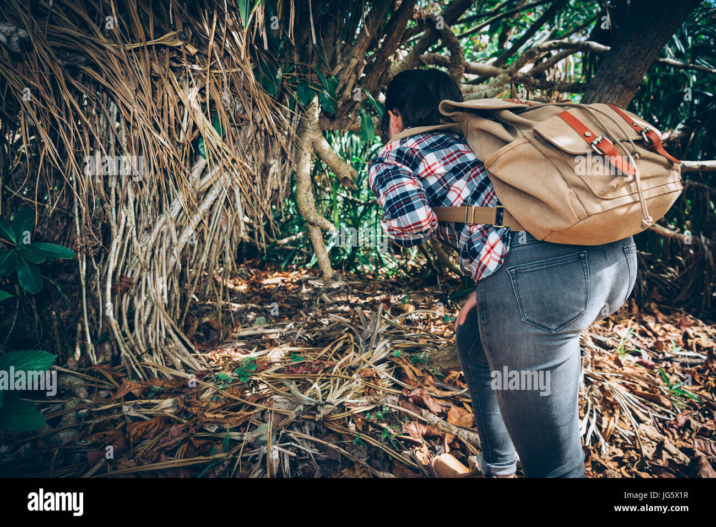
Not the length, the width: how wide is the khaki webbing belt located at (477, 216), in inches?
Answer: My estimate is 1.3 inches.
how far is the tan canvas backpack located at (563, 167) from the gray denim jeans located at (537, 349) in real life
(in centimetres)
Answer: My estimate is 33.2 centimetres.
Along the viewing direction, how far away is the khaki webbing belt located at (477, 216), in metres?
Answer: Close to 0.912 metres.
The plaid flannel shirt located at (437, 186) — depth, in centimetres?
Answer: I'd estimate 94.9 centimetres.
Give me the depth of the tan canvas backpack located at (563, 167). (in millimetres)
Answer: About 828 millimetres from the camera.
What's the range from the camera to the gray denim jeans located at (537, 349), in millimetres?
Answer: Estimated at 877 millimetres.
